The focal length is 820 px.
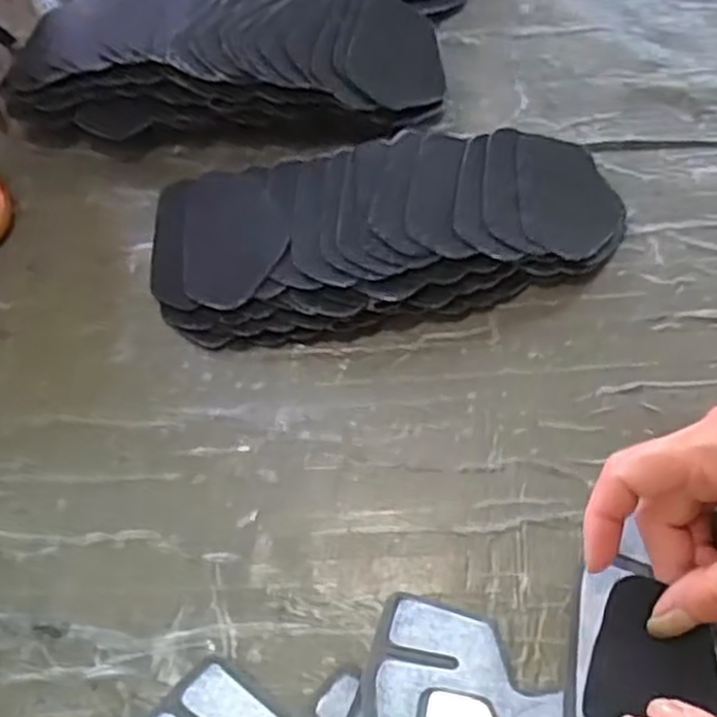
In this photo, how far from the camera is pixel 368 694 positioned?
310 millimetres

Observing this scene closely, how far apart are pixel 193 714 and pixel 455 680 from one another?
0.104 meters

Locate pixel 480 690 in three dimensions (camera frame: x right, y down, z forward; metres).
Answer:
(0.049, 0.133, 0.310)

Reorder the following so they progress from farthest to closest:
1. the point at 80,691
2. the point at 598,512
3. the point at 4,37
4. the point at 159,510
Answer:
the point at 4,37 > the point at 159,510 > the point at 80,691 > the point at 598,512

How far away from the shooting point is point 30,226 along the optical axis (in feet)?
1.472

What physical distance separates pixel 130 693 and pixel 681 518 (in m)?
0.236

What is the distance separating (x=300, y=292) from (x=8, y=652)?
20.1 cm

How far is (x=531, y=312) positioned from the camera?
391 mm

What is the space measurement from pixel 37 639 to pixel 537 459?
0.229m

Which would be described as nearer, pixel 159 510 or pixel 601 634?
pixel 601 634

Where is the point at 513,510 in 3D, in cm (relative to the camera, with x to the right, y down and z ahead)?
(6.8, 6.7, 34.9)

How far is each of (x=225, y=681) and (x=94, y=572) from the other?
8.0cm

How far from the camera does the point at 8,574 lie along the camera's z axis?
0.362 metres

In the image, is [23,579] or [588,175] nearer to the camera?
[23,579]

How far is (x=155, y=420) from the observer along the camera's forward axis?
39.0 centimetres

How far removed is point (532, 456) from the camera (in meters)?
0.359

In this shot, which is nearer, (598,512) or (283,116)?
(598,512)

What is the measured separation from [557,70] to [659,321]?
15.9 centimetres

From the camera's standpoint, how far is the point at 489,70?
46.1 centimetres

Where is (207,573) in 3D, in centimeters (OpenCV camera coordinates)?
(-6.5, 9.4, 35.4)

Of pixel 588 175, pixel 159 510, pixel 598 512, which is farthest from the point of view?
pixel 588 175

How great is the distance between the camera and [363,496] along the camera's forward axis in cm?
36.2

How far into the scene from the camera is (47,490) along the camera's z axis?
379mm
